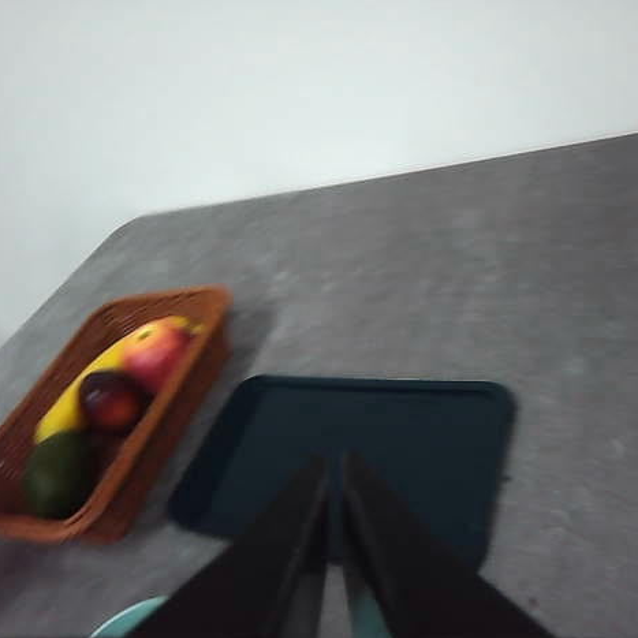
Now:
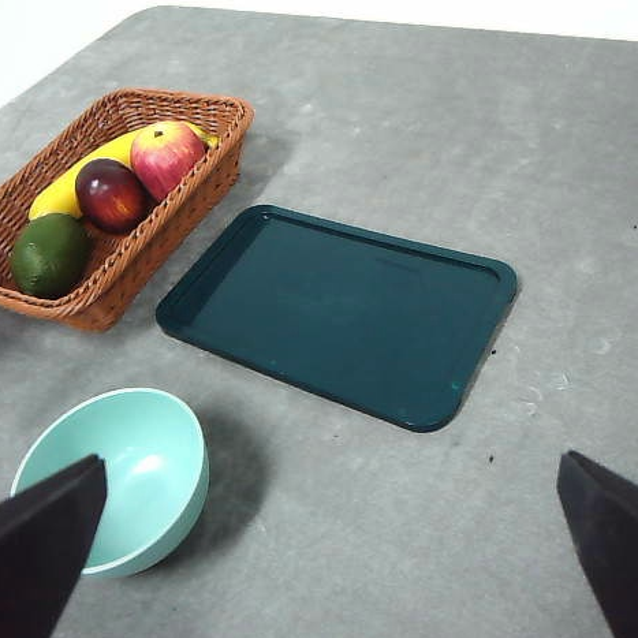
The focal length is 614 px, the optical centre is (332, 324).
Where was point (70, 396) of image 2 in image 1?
[93, 622]
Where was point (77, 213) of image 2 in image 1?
[79, 428]
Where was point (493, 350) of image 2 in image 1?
[506, 477]
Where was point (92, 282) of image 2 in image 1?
[101, 491]
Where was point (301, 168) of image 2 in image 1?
[285, 333]
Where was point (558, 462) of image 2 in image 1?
[603, 590]
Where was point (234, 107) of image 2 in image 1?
[212, 293]
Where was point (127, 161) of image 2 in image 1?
[121, 367]
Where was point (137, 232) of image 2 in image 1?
[137, 433]
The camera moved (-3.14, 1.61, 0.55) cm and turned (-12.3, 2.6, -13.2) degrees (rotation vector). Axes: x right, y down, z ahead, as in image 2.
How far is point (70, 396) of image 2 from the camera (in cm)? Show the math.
In image 1: (93, 622)
Lens distortion: small
With the camera's turn undone = (93, 622) rotated by (12.3, -2.6, 13.2) degrees = (33, 417)
Parallax in x = 33 - 70 = -37 px
Pixels from centre = 33 - 332 = -299 px
Depth = (focal length × move right - pixels from centre × move ahead) / parallax = (614 × (-3.14) - (-299) × 0.55) / (-37) = (-1927.96 - (-164.45)) / (-37) = -1763.51 / (-37) = 47.7 cm
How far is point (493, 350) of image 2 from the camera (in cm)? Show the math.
In image 1: (506, 477)
Lens distortion: small
With the camera's turn undone = (506, 477) rotated by (12.3, -2.6, 13.2) degrees = (448, 373)
Parallax in x = 448 - 493 = -45 px
Pixels from centre = 448 - 332 = 116 px
Depth = (focal length × move right - pixels from centre × move ahead) / parallax = (614 × (-3.14) - 116 × 0.55) / (-45) = (-1927.96 - 63.8) / (-45) = -1991.76 / (-45) = 44.3 cm
